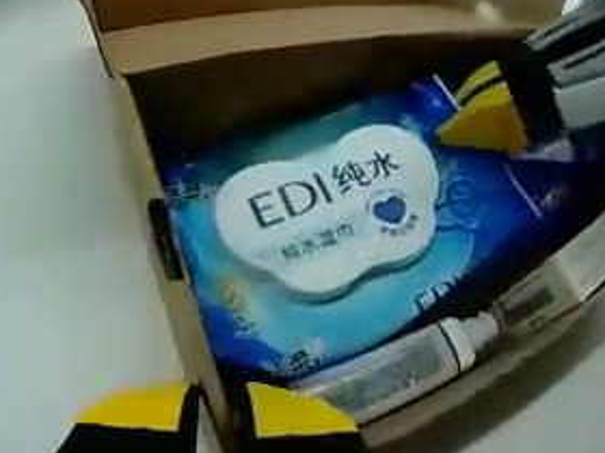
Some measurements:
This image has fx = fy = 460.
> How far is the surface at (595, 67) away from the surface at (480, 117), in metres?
Taking depth into account, the surface at (595, 67) and the surface at (480, 117) are 0.06 m apart.
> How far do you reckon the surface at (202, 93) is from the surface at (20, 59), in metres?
distance from the surface at (202, 93) to the surface at (20, 59) is roughly 0.20 m
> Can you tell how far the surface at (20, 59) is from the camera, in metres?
The camera is separated from the surface at (20, 59) by 0.27 m.
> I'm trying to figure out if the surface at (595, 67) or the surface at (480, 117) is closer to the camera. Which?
Of the two, the surface at (595, 67) and the surface at (480, 117), the one nearest the camera is the surface at (595, 67).
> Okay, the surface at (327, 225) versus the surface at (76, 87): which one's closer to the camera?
The nearer to the camera, of the surface at (327, 225) and the surface at (76, 87), is the surface at (327, 225).
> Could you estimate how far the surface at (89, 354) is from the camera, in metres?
In this image, the depth of the surface at (89, 354) is roughly 0.19 m.
